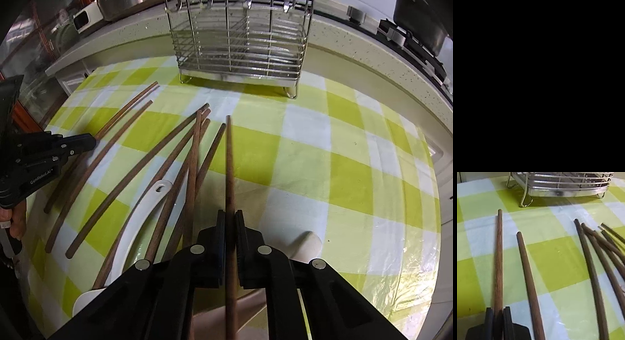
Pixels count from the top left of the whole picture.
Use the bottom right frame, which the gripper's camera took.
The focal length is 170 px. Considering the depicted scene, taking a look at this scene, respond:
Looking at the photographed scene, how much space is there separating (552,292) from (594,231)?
106 mm

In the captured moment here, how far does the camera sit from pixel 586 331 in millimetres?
136

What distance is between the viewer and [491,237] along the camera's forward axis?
0.18 meters

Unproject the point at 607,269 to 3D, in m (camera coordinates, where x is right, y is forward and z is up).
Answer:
(0.076, 0.181, -0.014)

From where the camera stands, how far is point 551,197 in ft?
0.81

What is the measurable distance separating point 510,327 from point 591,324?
0.09m

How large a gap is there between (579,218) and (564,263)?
8.4 centimetres

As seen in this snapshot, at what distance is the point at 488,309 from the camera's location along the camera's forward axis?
0.11m

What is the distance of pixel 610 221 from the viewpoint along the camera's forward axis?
0.799 ft

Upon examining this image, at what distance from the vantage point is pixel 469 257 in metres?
0.16

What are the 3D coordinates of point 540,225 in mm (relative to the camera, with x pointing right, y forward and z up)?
(0, 205, 37)

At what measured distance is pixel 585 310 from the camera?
148 mm

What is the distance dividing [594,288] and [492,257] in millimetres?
107

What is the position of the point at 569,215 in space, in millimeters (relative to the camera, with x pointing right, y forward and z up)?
(41, 229, 56)

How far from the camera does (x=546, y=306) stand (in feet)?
0.47

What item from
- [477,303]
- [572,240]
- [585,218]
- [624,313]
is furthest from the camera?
[585,218]

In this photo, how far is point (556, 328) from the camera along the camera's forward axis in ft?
0.43

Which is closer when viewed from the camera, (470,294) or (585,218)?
(470,294)

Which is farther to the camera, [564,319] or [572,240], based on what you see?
[572,240]

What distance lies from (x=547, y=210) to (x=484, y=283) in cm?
13.4

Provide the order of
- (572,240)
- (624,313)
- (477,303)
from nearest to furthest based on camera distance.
(477,303) → (624,313) → (572,240)

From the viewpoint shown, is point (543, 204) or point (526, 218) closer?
point (526, 218)

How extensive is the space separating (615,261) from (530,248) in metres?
0.10
